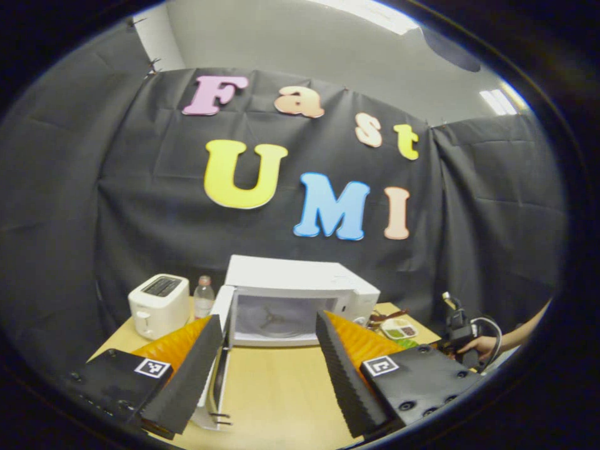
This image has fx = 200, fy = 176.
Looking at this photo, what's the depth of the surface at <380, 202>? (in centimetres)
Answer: 99 cm.
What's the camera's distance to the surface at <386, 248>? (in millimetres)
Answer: 1011 mm.
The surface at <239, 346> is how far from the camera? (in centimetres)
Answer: 50 cm.
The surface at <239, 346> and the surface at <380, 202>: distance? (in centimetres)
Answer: 96 cm.
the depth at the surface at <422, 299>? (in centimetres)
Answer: 107 cm.
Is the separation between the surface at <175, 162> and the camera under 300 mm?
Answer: Nope.
